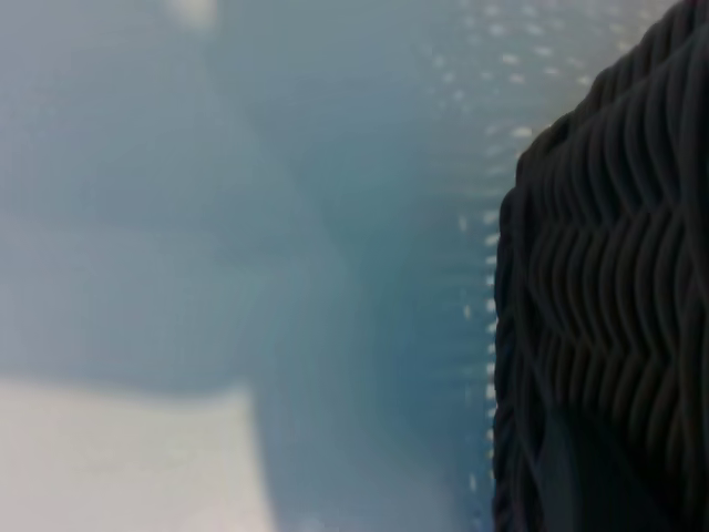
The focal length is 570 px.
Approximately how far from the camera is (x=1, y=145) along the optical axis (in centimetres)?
8.4
